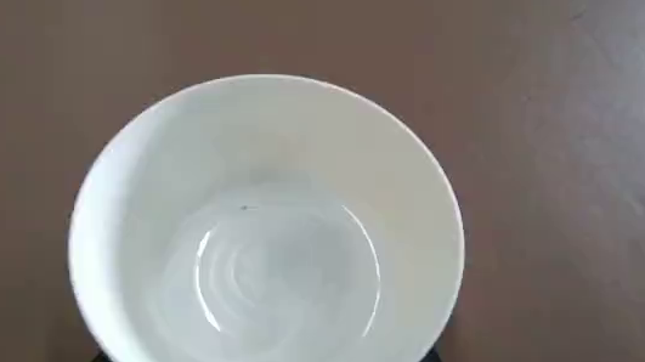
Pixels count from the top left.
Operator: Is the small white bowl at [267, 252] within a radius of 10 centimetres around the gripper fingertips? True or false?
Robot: true
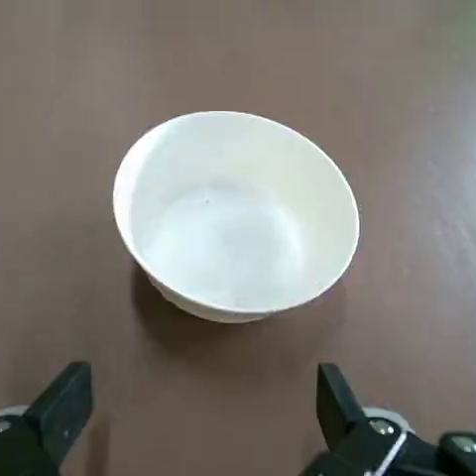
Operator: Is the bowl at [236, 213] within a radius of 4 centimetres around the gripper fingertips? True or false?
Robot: false
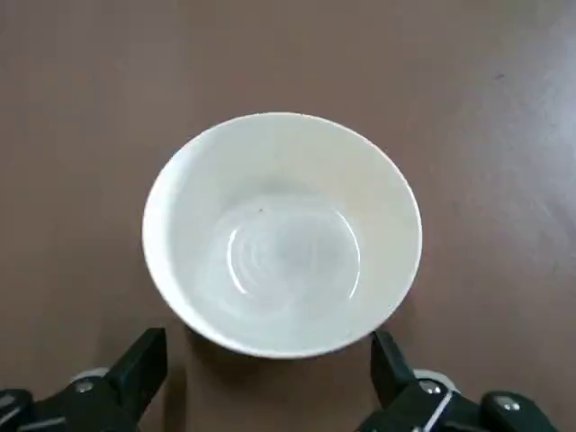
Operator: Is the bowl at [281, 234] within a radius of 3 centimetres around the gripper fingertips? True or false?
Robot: false
